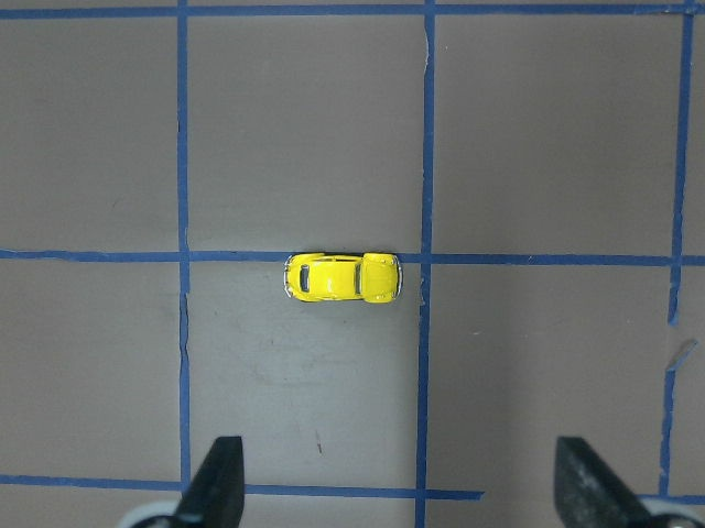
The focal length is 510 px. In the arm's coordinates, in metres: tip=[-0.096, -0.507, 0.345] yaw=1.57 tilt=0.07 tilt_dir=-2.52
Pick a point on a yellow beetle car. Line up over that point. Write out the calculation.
Yellow beetle car: pixel (316, 277)
Spot straight below the gripper: (383, 306)
Error right in the image ~ -0.062 m
Error up in the image ~ 0.033 m
Image right, in the arm's axes = (cos(yaw), sin(yaw)) = (cos(1.57), sin(1.57)) = (0.001, 1.000)
Image up, in the arm's axes = (-sin(yaw), cos(yaw)) = (-1.000, 0.001)
Move = error right * image right + error up * image up = -0.062 * (0.001, 1.000) + 0.033 * (-1.000, 0.001) = (-0.033, -0.062) m
New position = tip + move = (-0.096, -0.507) + (-0.033, -0.062) = (-0.129, -0.569) m
Length of the move = sqrt((-0.033)**2 + (-0.062)**2) = 0.070 m
Lined up to begin with (within 0.02 m)? 0.070 >= 0.02, so no
